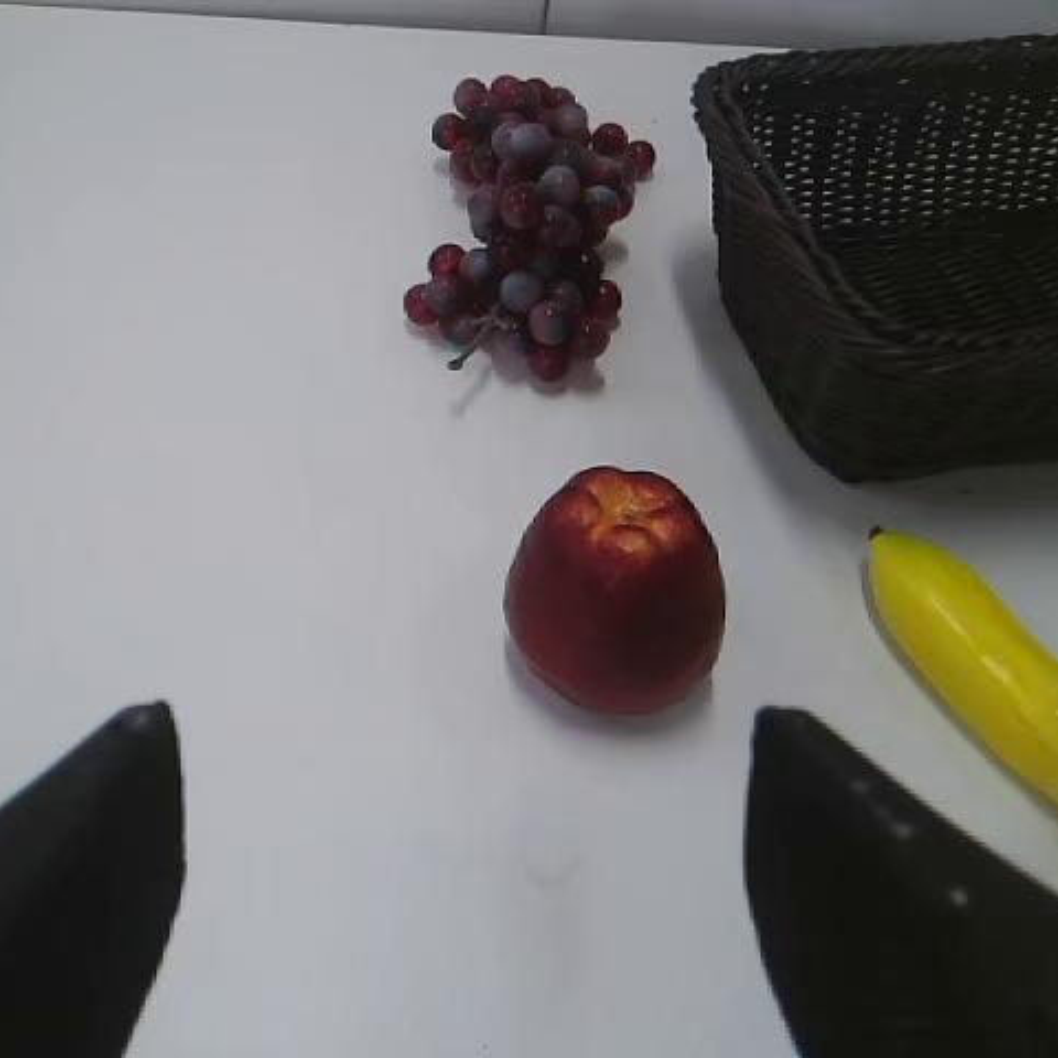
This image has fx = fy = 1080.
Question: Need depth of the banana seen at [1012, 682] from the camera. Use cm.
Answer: 36.1 cm

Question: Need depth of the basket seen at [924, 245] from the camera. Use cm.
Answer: 54.3 cm

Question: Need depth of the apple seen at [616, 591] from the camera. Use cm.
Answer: 33.3 cm

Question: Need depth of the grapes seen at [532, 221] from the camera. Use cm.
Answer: 46.7 cm

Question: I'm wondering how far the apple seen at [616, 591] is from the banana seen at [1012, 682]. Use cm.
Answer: 14.2 cm

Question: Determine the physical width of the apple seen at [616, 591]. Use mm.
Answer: 72 mm

